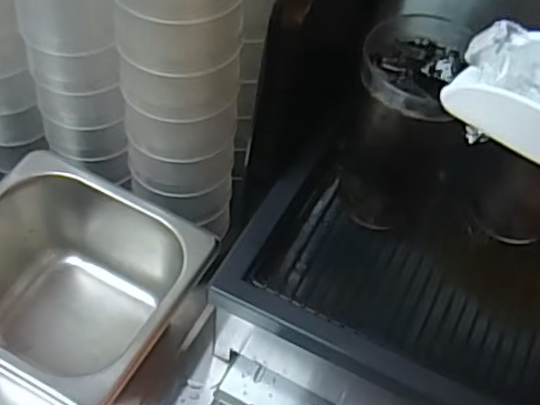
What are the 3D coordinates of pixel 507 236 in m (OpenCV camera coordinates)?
(0.167, 0.025, 0.478)

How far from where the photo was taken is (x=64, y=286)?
0.548 meters

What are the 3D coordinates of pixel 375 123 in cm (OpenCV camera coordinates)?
(6.4, -4.7, 41.3)

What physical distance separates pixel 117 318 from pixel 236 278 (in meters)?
0.147

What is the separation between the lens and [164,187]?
1.722 ft

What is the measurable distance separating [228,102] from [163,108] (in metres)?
0.048

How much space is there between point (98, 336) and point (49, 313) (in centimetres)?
4.6

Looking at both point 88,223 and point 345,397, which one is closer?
point 345,397

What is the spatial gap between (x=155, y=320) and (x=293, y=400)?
131 millimetres

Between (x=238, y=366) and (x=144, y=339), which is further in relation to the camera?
(x=238, y=366)

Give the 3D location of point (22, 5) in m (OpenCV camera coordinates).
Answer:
(-0.174, -0.137, 0.468)

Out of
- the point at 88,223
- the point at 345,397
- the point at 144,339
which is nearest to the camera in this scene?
the point at 144,339

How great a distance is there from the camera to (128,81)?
46.9 cm

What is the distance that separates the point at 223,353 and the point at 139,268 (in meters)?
0.100

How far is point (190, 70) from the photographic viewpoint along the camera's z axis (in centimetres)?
44.5

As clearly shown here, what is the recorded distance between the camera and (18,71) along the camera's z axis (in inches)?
21.64

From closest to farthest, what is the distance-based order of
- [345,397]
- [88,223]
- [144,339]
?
[144,339], [345,397], [88,223]

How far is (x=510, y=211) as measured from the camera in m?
0.477

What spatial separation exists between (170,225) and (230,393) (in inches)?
5.34

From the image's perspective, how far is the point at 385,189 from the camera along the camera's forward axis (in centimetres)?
44.7

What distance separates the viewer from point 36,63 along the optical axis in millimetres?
500

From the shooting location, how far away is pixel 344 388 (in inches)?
19.71
